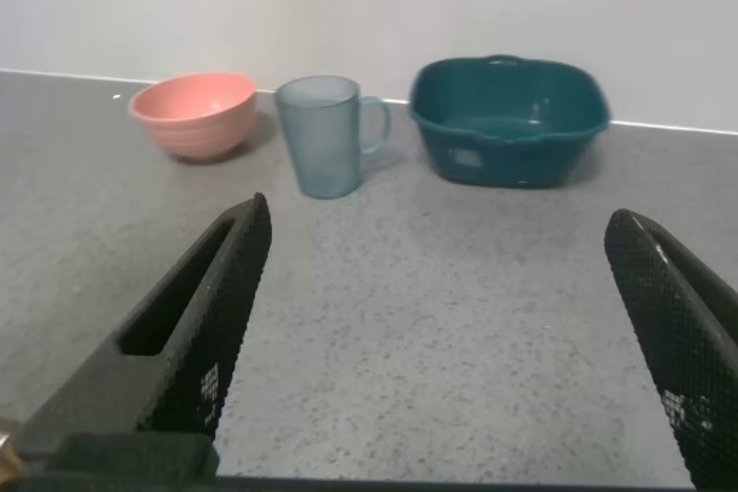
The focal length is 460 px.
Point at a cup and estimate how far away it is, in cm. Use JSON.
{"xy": [333, 116], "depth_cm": 44.1}
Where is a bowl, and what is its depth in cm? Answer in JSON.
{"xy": [509, 111], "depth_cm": 60.8}
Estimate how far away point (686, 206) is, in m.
0.478
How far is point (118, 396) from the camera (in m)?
0.068
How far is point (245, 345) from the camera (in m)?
0.355
